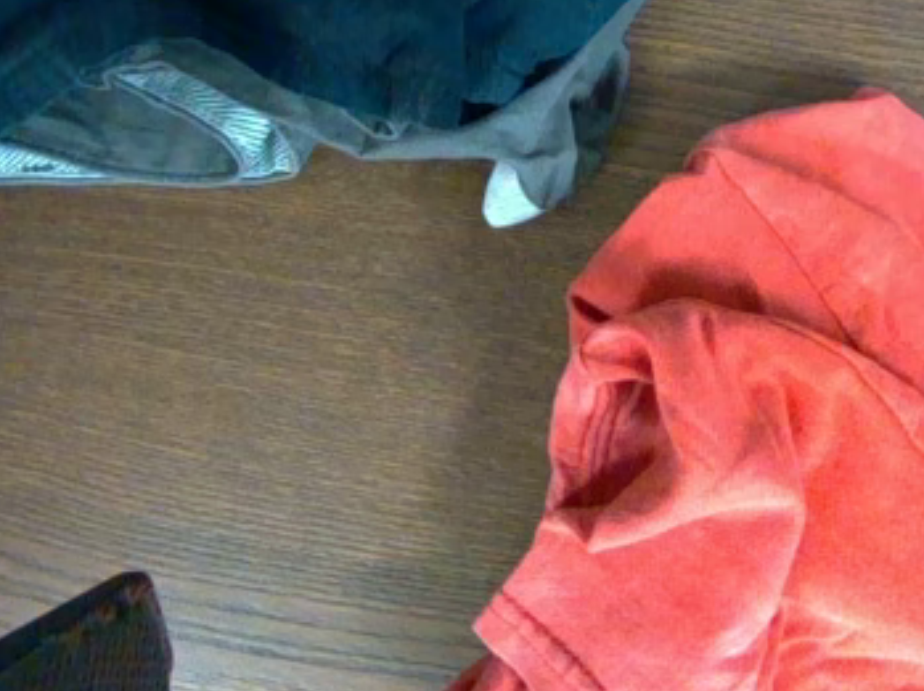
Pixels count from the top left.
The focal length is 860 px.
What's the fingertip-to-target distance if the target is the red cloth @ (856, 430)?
Estimated at 14.7cm.
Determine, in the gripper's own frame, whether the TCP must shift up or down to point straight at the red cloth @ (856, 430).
Shift down.
